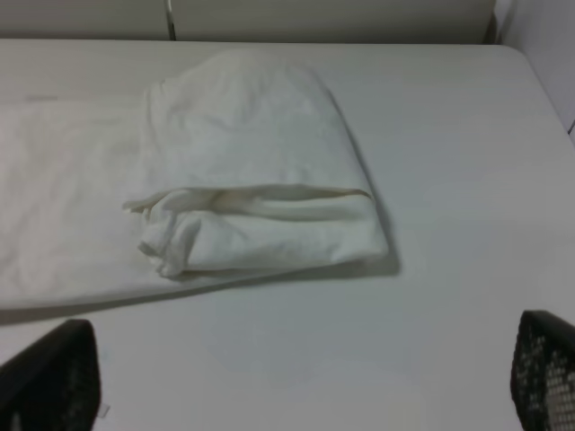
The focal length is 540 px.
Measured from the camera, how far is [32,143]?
525mm

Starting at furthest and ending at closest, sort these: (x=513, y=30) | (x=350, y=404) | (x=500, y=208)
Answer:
(x=513, y=30) > (x=500, y=208) > (x=350, y=404)

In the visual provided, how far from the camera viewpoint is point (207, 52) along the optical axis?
644 mm

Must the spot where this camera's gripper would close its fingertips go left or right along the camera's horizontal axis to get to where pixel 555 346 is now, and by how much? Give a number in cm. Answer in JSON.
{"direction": "right", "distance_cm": 4.6}

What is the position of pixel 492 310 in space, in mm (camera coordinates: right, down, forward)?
(158, 70, 416)

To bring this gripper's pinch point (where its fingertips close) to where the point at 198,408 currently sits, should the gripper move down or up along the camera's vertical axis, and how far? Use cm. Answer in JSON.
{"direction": "down", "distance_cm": 9.7}

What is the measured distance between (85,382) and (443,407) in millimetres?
307

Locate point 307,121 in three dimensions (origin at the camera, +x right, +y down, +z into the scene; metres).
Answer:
(0.023, -0.099, 0.551)

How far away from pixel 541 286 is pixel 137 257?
32.2 centimetres

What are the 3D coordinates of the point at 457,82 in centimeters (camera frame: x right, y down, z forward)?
(19.3, -15.3, 61.1)

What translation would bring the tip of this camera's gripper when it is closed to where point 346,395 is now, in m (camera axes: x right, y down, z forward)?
(0.037, 0.090, 0.252)

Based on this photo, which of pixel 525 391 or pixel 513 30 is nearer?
pixel 525 391

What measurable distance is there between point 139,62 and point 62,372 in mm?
580

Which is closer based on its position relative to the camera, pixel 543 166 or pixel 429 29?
pixel 543 166

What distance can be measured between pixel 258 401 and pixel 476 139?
0.343m

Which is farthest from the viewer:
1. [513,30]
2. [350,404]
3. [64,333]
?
[513,30]

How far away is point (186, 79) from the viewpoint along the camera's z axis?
1.929ft

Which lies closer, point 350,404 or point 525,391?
point 525,391

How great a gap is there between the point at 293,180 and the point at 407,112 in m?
0.178

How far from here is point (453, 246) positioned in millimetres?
457

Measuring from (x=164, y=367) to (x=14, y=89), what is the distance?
15.05 inches

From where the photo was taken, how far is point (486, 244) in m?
0.458

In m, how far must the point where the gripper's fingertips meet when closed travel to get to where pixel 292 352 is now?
0.281

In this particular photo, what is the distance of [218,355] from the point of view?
0.391 metres

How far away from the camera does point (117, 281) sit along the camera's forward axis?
42.3 cm

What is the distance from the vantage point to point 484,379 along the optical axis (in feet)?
1.243

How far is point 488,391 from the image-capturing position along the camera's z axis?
1.223 feet
